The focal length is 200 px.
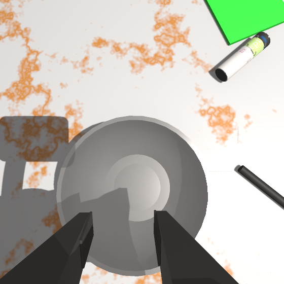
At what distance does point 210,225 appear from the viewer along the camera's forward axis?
6.54 inches

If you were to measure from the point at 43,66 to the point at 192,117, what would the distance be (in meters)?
0.147

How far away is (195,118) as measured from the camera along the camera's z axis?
0.179 m

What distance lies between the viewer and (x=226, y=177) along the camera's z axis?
171mm

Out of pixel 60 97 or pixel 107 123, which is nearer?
pixel 107 123

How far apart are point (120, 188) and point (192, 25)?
0.537 ft

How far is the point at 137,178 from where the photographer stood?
17.0cm

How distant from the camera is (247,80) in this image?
181mm

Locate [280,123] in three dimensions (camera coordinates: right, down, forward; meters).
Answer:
(0.119, -0.016, 0.175)

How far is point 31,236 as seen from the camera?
0.171 meters

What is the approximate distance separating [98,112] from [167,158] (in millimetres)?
74

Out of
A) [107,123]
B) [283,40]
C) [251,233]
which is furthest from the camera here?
[283,40]

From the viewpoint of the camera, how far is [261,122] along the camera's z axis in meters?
0.175

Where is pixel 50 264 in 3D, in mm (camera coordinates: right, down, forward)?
(-32, 43, 71)

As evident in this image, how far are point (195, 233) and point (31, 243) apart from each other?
0.446 feet

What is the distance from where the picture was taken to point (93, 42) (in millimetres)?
193

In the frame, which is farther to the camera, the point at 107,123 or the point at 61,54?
the point at 61,54
